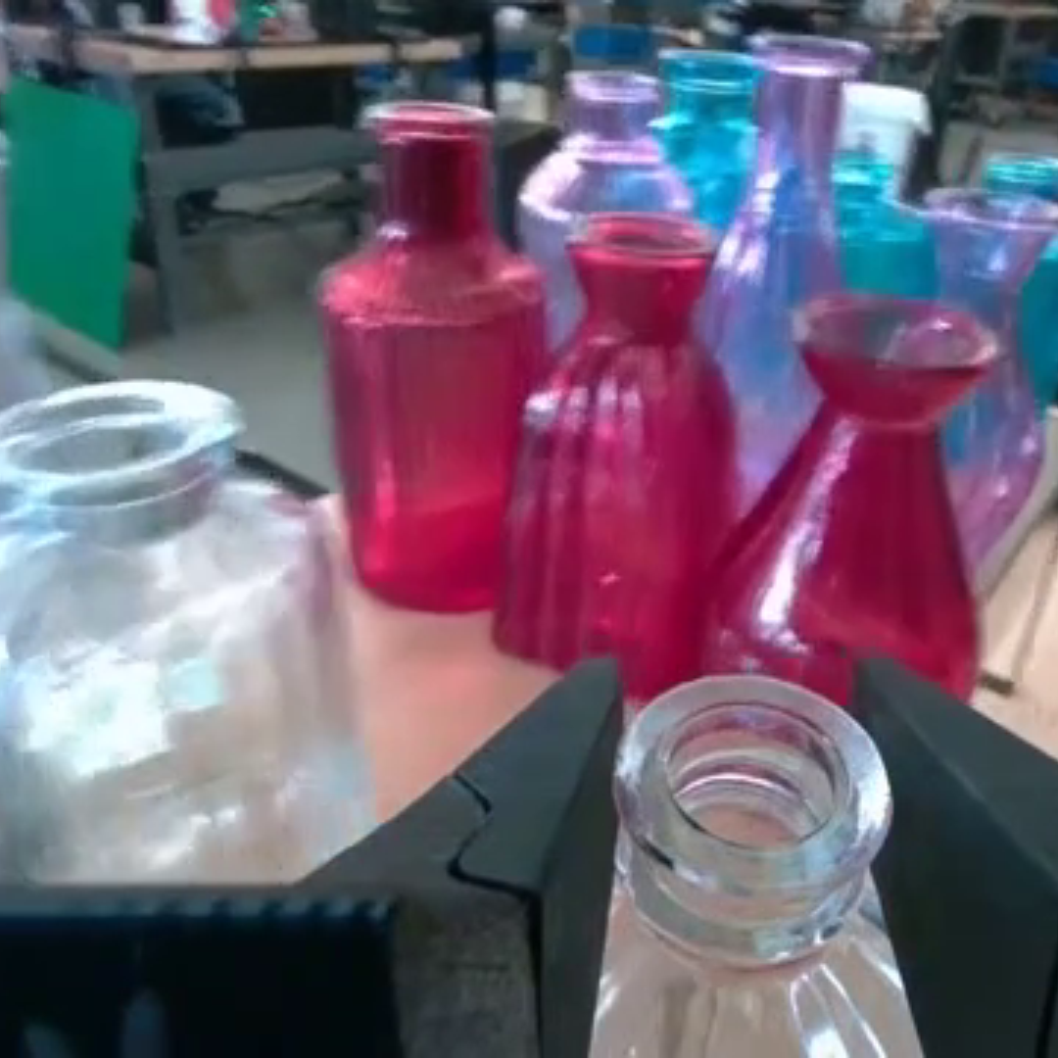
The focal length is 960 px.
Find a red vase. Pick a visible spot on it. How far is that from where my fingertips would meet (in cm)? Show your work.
Where the fingertips would meet: pixel (752, 703), depth ≈ 11.0 cm
Red vase: pixel (433, 310), depth ≈ 23.0 cm
Ahead = object depth - fingertip depth = 23.0 - 11.0 = 12.0 cm
Right of the fingertips ≈ -6.6 cm
Down from the fingertips ≈ -7.4 cm
Straight-line distance = sqrt(ahead^2 + right^2 + down^2) = sqrt(12.0^2 + (-6.6)^2 + (-7.4)^2) = 15.6 cm
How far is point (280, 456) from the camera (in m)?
2.421
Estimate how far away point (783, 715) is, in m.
0.088
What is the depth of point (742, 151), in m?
0.390
